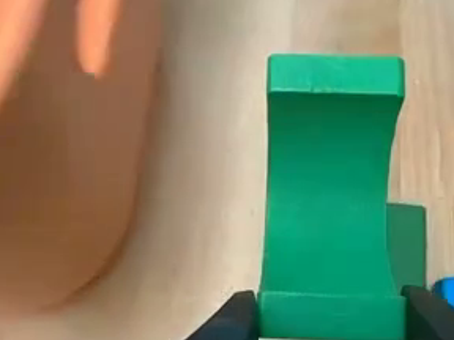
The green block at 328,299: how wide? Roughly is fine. 3 cm
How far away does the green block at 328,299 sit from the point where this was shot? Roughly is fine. 10 cm
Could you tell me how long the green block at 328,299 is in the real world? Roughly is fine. 6 cm
